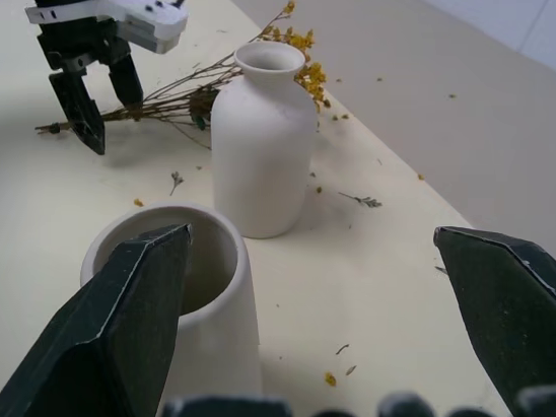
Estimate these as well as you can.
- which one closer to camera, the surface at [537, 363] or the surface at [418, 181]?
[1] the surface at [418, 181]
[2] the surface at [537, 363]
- 2
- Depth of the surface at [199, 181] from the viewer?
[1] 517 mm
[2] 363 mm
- 2
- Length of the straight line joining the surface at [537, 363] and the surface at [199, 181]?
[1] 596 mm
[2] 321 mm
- 2
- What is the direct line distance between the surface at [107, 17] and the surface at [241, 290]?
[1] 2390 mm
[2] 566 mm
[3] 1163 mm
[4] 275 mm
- 4
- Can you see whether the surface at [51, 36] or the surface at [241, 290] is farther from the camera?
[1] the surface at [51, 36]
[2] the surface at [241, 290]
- 1
